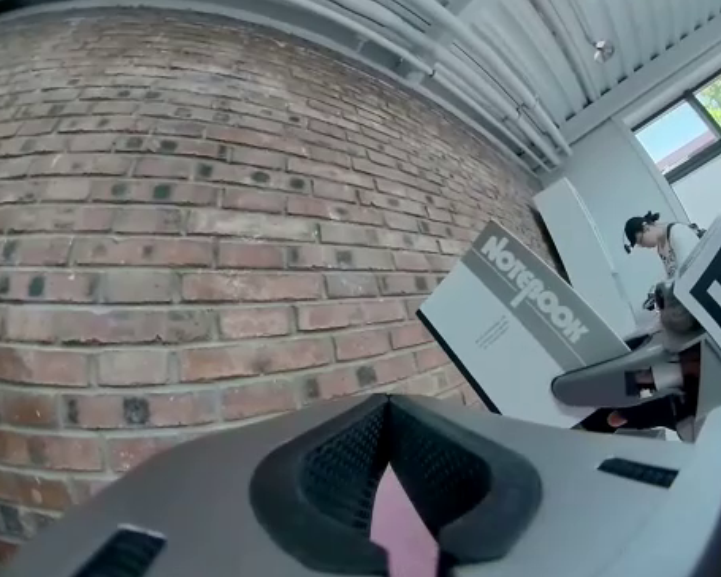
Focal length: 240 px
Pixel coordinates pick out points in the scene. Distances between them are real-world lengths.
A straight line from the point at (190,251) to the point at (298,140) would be 38 cm long.
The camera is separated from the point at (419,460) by 8 cm.
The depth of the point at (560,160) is 175 cm.
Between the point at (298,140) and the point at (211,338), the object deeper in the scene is the point at (298,140).
